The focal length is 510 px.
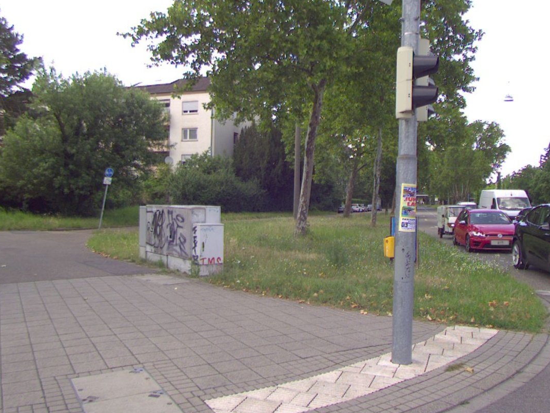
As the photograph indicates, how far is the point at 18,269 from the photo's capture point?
11162mm

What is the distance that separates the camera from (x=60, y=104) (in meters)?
26.2

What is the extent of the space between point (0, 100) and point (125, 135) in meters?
15.8

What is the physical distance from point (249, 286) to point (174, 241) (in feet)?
10.2

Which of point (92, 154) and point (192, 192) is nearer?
point (92, 154)

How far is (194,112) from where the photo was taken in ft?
177

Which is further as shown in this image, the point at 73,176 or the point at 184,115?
the point at 184,115

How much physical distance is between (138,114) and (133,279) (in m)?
23.0

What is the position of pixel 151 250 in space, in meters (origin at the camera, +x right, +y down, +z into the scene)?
(-3.04, 1.05, 12.50)

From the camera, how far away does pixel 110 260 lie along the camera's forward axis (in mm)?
12825

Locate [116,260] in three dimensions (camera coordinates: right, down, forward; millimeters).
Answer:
(-4032, 1326, 12922)

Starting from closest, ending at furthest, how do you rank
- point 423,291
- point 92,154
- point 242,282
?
point 423,291 → point 242,282 → point 92,154

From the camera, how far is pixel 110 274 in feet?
34.6

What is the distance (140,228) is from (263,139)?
41190 mm

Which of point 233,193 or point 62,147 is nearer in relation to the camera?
point 62,147

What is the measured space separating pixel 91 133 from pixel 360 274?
984 inches

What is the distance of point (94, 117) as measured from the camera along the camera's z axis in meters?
29.8

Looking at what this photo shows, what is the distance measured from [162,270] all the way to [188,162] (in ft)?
129

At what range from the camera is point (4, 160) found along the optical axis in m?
28.5

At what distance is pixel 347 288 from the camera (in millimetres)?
8190

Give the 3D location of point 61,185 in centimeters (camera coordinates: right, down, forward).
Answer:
(-1246, -118, 2959)

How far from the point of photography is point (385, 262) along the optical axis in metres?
11.8

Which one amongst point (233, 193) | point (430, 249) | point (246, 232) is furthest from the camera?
point (233, 193)
